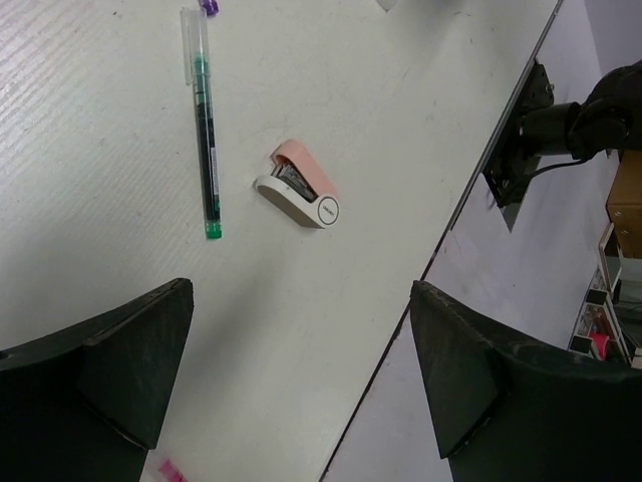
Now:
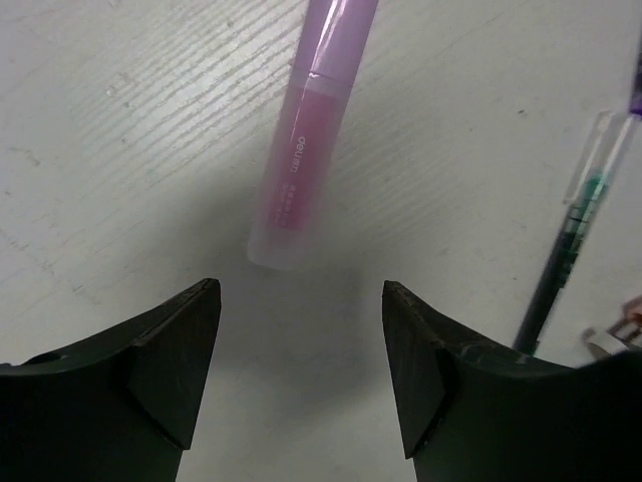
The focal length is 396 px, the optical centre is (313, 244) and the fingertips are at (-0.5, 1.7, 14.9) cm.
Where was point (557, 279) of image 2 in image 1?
[206, 142]
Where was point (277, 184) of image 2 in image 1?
out of view
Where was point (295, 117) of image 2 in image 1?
out of view
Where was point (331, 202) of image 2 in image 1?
out of view
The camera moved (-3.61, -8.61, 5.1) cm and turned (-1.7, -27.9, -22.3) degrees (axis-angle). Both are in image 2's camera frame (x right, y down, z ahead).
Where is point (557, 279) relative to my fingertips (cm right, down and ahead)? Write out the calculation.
In image 1: (206, 142)
Lens distortion: small
With the camera's turn undone = (206, 142) rotated by (1.7, 27.9, 22.3) degrees = (449, 132)
Parallax in y = 132 - 279 = -147 px
Pixels from centre = 132 - 244 = -112 px
Depth = (focal length * move down - pixels from centre * move ahead) / parallax = (396 * (-8.61) - (-112) * 5.1) / (-147) = (-3409.56 - (-571.2)) / (-147) = -2838.36 / (-147) = 19.3 cm
Right of the camera ≈ 12.1 cm
Down from the camera ≈ 1.7 cm
From the fingertips = (right, down, depth) - fingertips = (12.1, 1.7, 19.3) - (-0.5, 1.7, 14.9) = (12.6, 0.0, 4.4) cm
Would closing now pinch that exact spot? no
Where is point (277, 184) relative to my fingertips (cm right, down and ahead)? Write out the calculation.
In image 1: out of view, so can't triangulate
Depth by eye ≈ 15.6 cm
Right of the camera = (x - centre x) * depth / focal length = (277 - 313) * 15.6 / 396 = -1.4 cm
Down from the camera = (y - centre y) * depth / focal length = (184 - 244) * 15.6 / 396 = -2.4 cm
From the fingertips = (right, down, depth) - fingertips = (-1.4, -2.4, 15.6) - (-0.5, 1.7, 14.9) = (-0.9, -4.1, 0.7) cm
Would closing now pinch that exact spot? no
